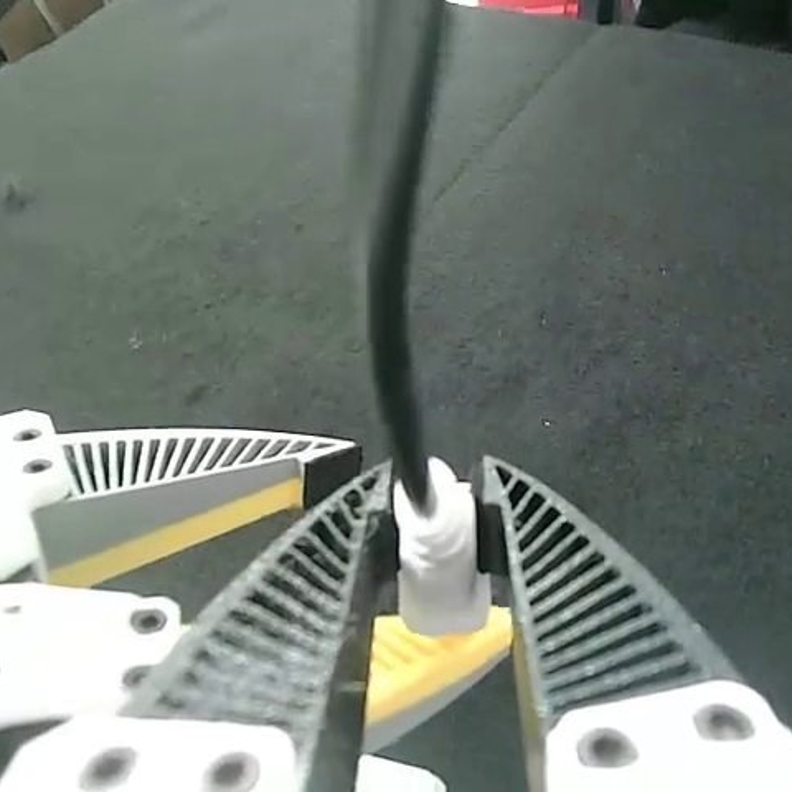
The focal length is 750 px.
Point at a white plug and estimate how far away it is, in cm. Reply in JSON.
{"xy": [444, 598], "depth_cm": 12.4}
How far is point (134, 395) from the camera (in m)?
0.32
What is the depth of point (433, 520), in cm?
11.6
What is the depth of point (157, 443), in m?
0.16
